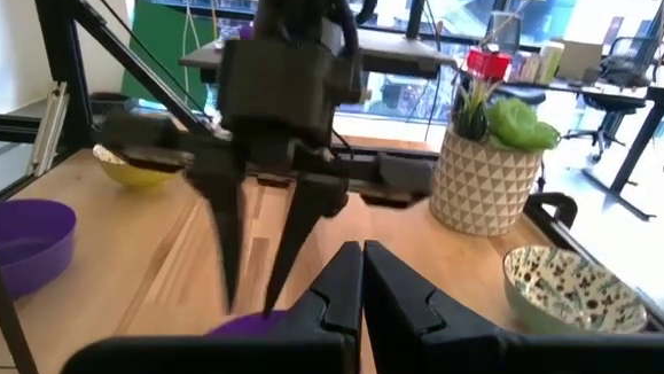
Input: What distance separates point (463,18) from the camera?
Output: 328.6 cm
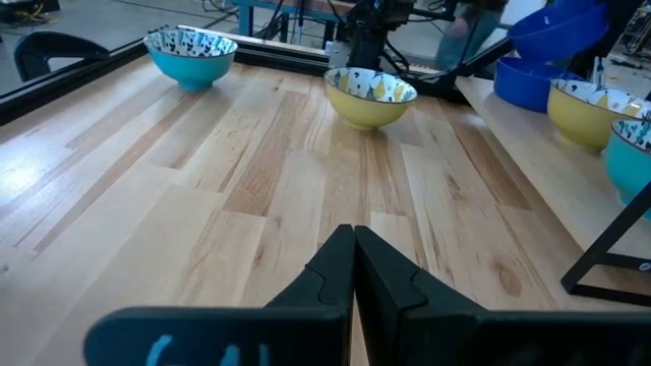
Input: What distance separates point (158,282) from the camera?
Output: 20.7 cm
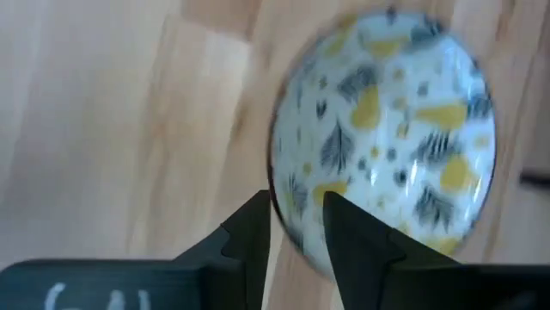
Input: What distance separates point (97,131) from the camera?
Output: 11.8 cm
